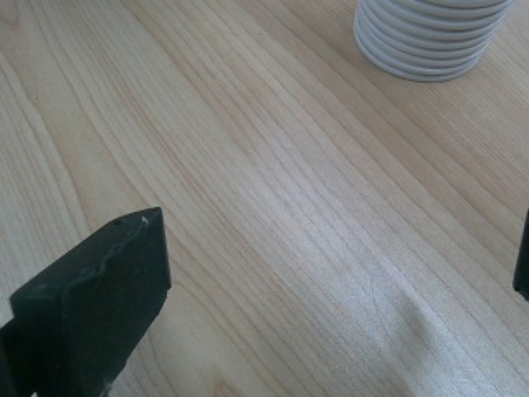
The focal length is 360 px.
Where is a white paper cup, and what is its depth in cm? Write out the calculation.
Pixel: (422, 37)
Opposite edges: (356, 40), (488, 40)
Size in the image = 488 - 356 = 132 px
True size ≈ 6.5 cm
Depth = focal length · true size / size in the image = 360 · 6.5 / 132 = 17.7 cm
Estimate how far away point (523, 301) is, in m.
0.135
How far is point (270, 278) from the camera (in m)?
0.135
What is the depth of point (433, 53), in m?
0.169
